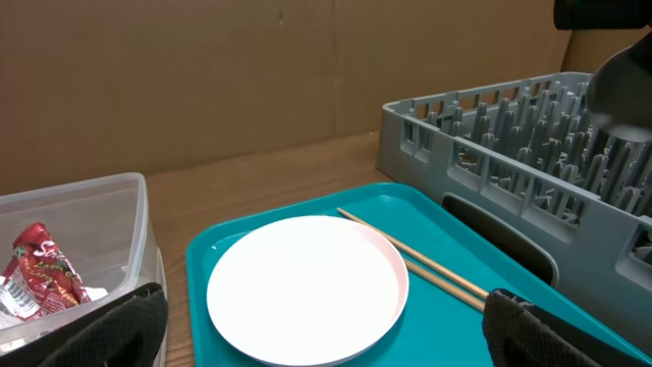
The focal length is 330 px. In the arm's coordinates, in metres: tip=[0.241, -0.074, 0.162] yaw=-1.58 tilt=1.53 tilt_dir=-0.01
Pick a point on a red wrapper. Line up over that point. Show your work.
Red wrapper: at (44, 286)
Going straight down, the gripper lands: below the picture
Gap right in the picture: about -0.213 m
Gap up in the picture: about 0.111 m
Picture right, in the arm's axes = (cos(yaw), sin(yaw)) = (cos(-1.58), sin(-1.58)) = (-0.009, -1.000)
Picture up, in the arm's axes = (-sin(yaw), cos(yaw)) = (1.000, -0.009)
Move = gap right * picture right + gap up * picture up = -0.213 * (-0.009, -1.000) + 0.111 * (1.000, -0.009) = (0.113, 0.212) m
New position = tip + move = (0.241, -0.074) + (0.113, 0.212) = (0.354, 0.138) m
Length of the move = sqrt(0.113^2 + 0.212^2) = 0.240 m
Lined up to begin with (within 0.02 m)? 0.240 >= 0.02, so no
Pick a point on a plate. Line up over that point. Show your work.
Plate: at (307, 294)
Going straight down, the gripper lands: below the picture
Gap right in the picture: about -0.022 m
Gap up in the picture: about 0.159 m
Picture right, in the arm's axes = (cos(yaw), sin(yaw)) = (cos(-1.58), sin(-1.58)) = (-0.009, -1.000)
Picture up, in the arm's axes = (-sin(yaw), cos(yaw)) = (1.000, -0.009)
Move = gap right * picture right + gap up * picture up = -0.022 * (-0.009, -1.000) + 0.159 * (1.000, -0.009) = (0.159, 0.021) m
New position = tip + move = (0.241, -0.074) + (0.159, 0.021) = (0.400, -0.053) m
Length of the move = sqrt(0.159^2 + 0.021^2) = 0.160 m
Lined up to begin with (within 0.02 m)? 0.160 >= 0.02, so no
